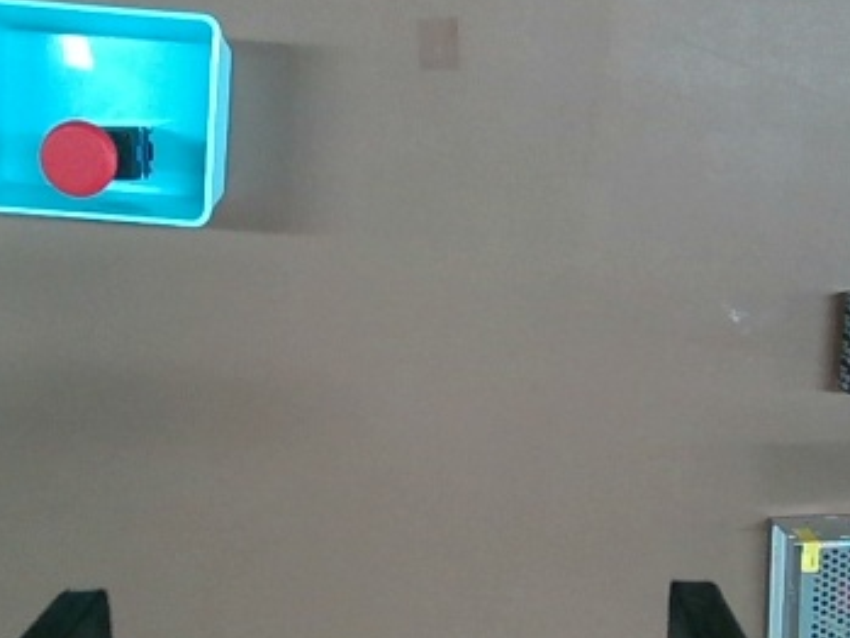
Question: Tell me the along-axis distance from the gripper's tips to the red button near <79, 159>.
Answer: 32.1 cm.

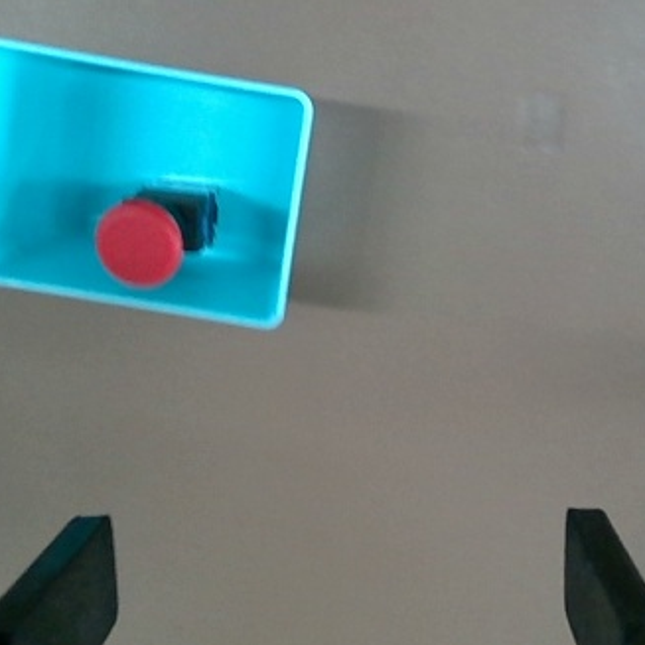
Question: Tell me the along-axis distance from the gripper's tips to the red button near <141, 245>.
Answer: 17.8 cm.

